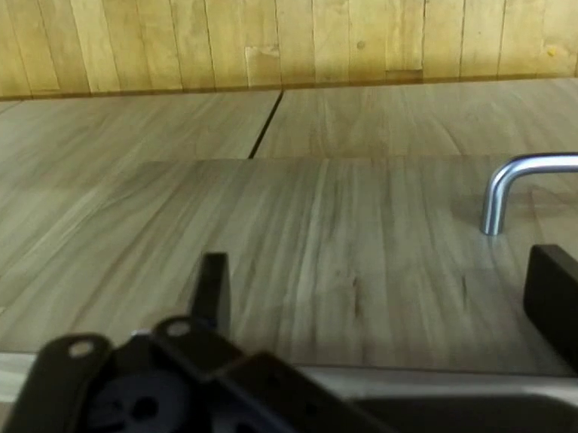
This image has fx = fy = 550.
greater camera distance (the spot at pixel <81, 35>, the spot at pixel <432, 90>) = spot at pixel <81, 35>
closer to viewer the spot at pixel <484, 111> vs the spot at pixel <384, 67> = spot at pixel <484, 111>
measured depth of the spot at pixel <286, 99> (inches) = 31.2
the spot at pixel <356, 9> depth value (inches) = 34.0
3D dist the spot at pixel <384, 67> to the spot at pixel <81, 35> (inches) = 20.4
sensor-to-spot at pixel <196, 150> distance (inches) = 24.5
